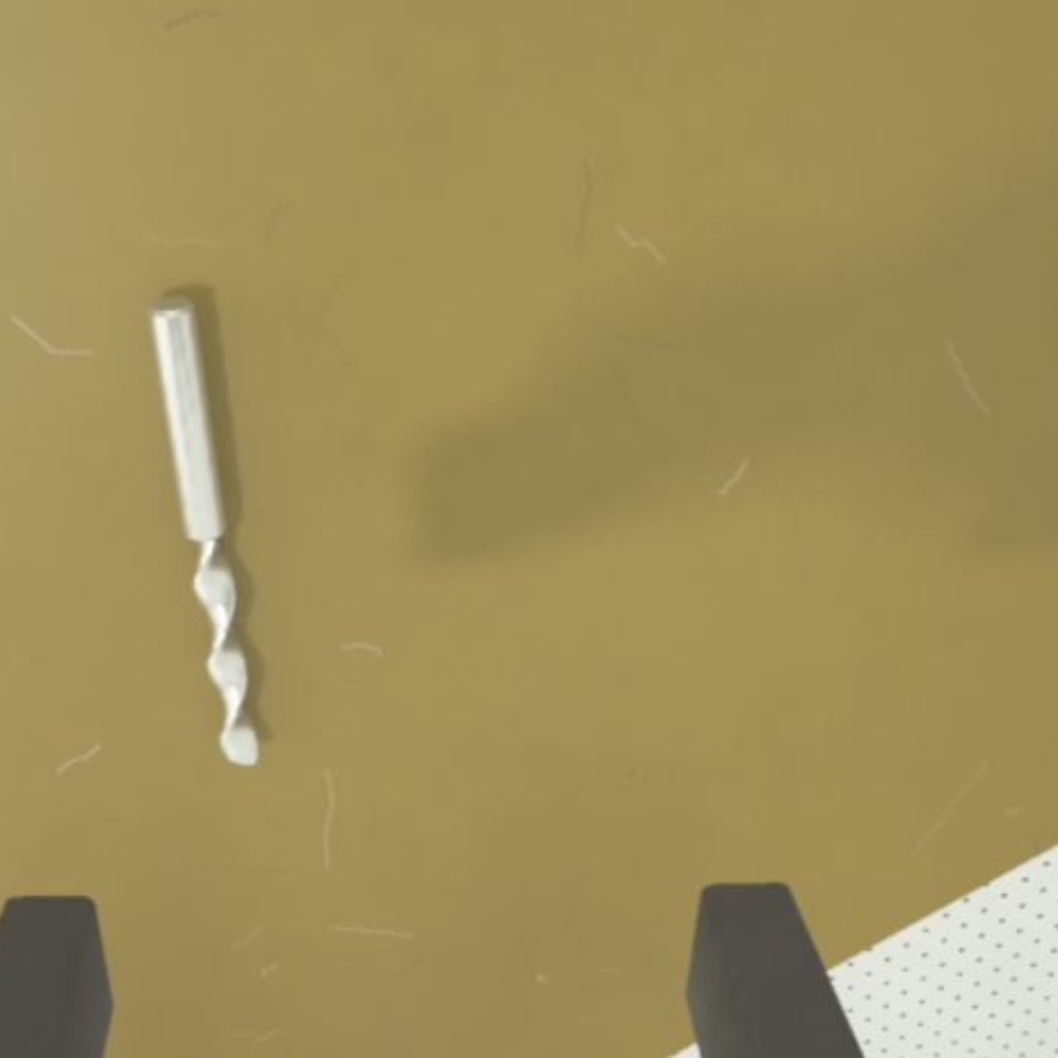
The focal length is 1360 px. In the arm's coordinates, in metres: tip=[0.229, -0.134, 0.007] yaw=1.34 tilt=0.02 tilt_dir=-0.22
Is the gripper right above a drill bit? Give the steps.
Drill bit: at (202, 508)
Going straight down, the gripper lands at: (394, 587)
Offset right in the picture ≈ -0.027 m
Offset up in the picture ≈ 0.017 m
Picture right, in the arm's axes = (cos(yaw), sin(yaw)) = (cos(1.34), sin(1.34)) = (0.229, 0.973)
Picture up, in the arm's axes = (-sin(yaw), cos(yaw)) = (-0.973, 0.229)
Move = offset right × picture right + offset up × picture up = -0.027 × (0.229, 0.973) + 0.017 × (-0.973, 0.229) = (-0.023, -0.022) m
New position = tip + move = (0.229, -0.134) + (-0.023, -0.022) = (0.206, -0.156) m
Distance to move = √((-0.023)² + (-0.022)²) = 0.032 m
Lined up (within 0.02 m)? 0.032 ≥ 0.02, so no
